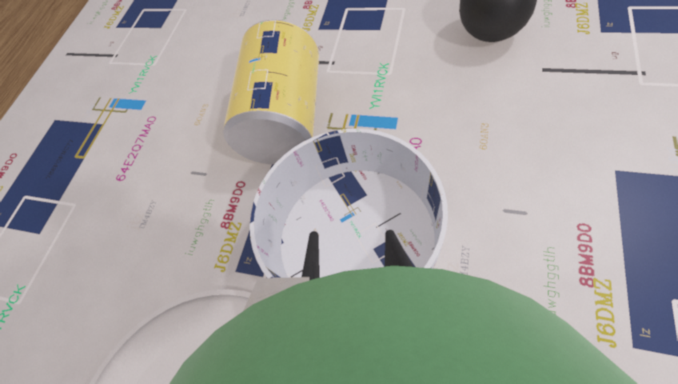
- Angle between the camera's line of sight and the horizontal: 61°
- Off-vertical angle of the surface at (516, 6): 28°
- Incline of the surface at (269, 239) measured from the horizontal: 87°
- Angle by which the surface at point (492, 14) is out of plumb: 23°
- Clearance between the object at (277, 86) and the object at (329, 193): 1.5 cm
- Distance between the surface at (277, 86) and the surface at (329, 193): 9.7 cm
